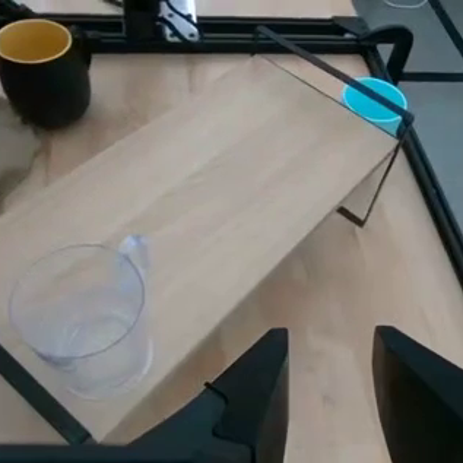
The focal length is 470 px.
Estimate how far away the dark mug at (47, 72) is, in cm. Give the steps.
Physical size ≈ 10.4 cm
Endpoints: (1, 80), (89, 65)
Size in the image = √((89 − 1)² + (80 − 65)²) = 89 px
Depth = focal length × physical size ÷ size in the image = 470 × 10.4 ÷ 89 = 54.9 cm
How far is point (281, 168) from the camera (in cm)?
45.6
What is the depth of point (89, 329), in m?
0.343
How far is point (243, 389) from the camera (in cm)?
7.3
